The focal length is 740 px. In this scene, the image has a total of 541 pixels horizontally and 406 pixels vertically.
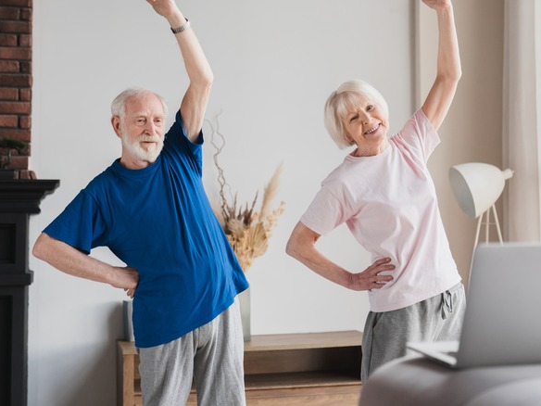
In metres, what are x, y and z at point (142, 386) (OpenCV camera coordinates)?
(-0.39, 0.55, 2.25)

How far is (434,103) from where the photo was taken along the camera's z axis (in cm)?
228

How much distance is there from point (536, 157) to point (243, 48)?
1.69 metres

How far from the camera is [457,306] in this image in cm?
207

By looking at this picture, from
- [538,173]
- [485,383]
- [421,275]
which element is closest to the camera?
[485,383]

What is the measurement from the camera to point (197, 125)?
2367mm

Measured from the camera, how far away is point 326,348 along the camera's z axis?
3.91m

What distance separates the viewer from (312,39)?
13.8 ft

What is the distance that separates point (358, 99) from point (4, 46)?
2.34 metres

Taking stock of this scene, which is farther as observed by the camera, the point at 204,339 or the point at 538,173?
the point at 538,173

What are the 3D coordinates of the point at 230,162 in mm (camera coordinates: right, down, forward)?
(-221, -222, 4067)

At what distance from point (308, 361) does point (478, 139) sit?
1.60 metres

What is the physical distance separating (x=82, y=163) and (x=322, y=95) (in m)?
1.37

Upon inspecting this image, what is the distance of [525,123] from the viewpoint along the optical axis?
3807 millimetres

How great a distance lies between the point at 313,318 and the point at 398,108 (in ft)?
4.30

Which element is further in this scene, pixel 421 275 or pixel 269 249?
pixel 269 249

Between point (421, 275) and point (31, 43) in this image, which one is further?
point (31, 43)

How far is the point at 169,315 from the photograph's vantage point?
2188mm

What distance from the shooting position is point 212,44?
4094mm

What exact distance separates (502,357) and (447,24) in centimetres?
141

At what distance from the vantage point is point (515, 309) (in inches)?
42.4

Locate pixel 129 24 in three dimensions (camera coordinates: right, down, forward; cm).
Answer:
(-76, -96, 401)

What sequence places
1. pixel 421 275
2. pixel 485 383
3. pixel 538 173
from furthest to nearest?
pixel 538 173 → pixel 421 275 → pixel 485 383
